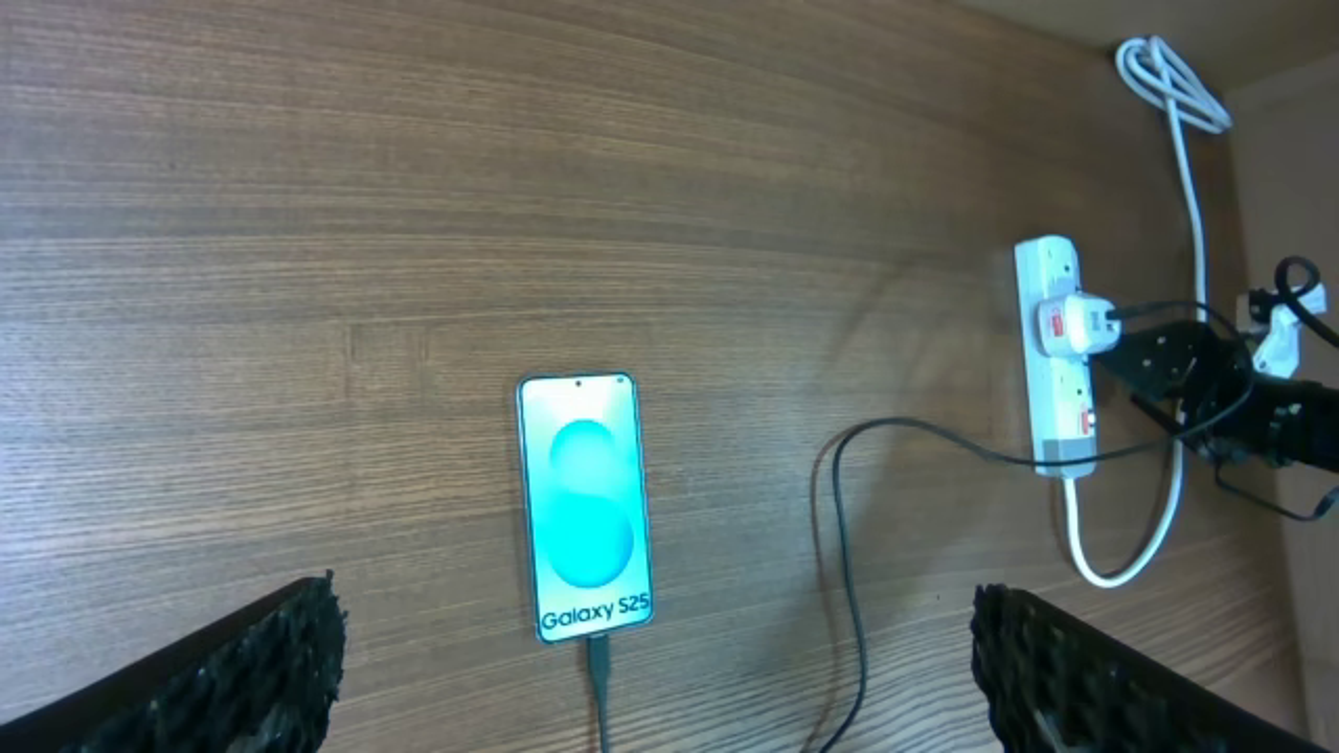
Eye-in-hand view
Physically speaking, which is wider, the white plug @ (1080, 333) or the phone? The phone
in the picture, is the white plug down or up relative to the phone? Up
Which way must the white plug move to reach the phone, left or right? Left
